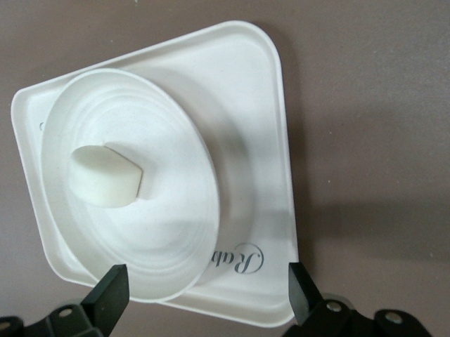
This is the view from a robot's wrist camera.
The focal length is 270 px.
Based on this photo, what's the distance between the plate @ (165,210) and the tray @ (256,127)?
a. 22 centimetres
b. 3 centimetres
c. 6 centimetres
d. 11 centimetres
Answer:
d. 11 centimetres
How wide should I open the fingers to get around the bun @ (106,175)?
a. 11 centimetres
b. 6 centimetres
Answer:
b. 6 centimetres
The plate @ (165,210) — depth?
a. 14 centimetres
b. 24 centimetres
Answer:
b. 24 centimetres
